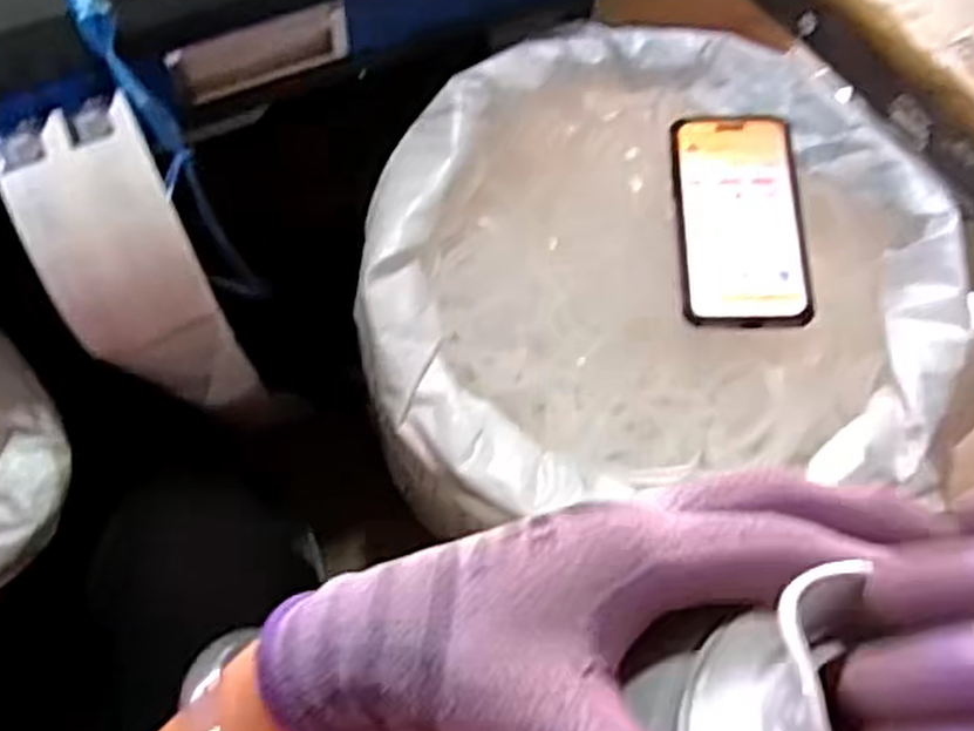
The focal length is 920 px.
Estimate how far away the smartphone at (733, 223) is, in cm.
61.8
